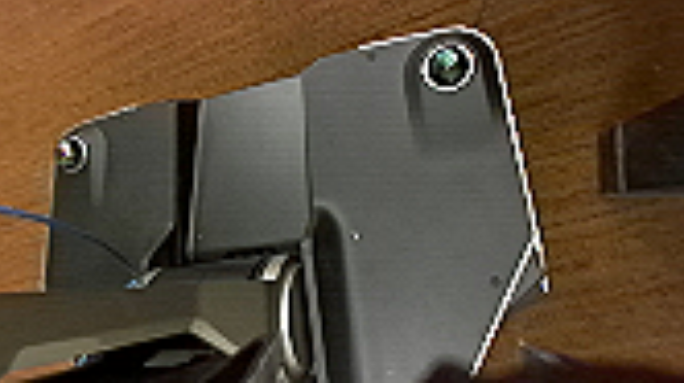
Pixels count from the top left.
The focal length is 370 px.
From where the picture was taken, the spot at pixel (x=521, y=216) is about 0.366 meters away.
The camera depth at the spot at pixel (x=76, y=203) is 0.532 meters.
The distance between the lens and the spot at pixel (x=640, y=100) is 0.573 meters.
Relative to the camera, the spot at pixel (x=595, y=170) sits at a depth of 0.585 meters.
The straight-line distance between the spot at pixel (x=76, y=203) and the spot at pixel (x=521, y=216) is 0.581 meters.
The real-world distance between the spot at pixel (x=640, y=100) and the spot at pixel (x=583, y=137) is approximately 0.095 meters.
